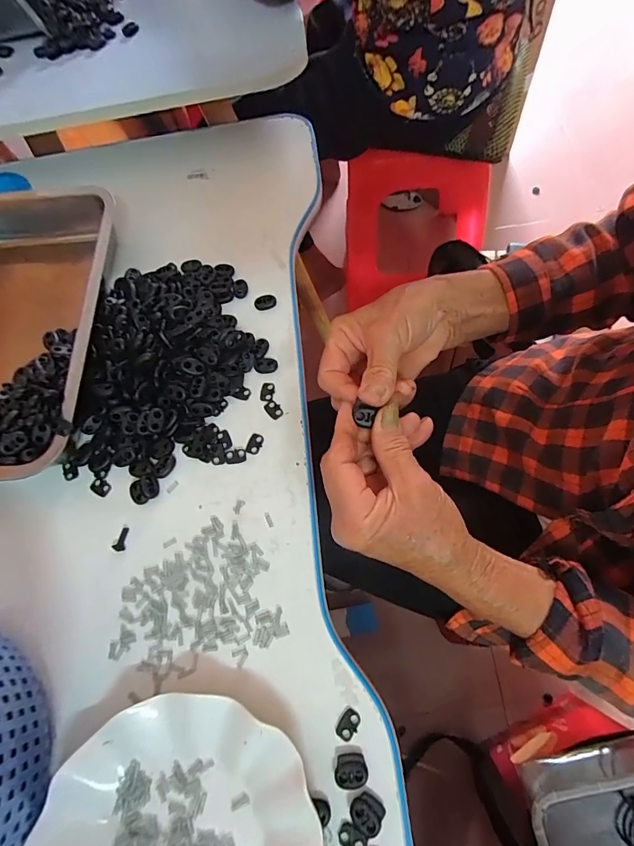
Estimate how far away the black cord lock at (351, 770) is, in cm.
27.4
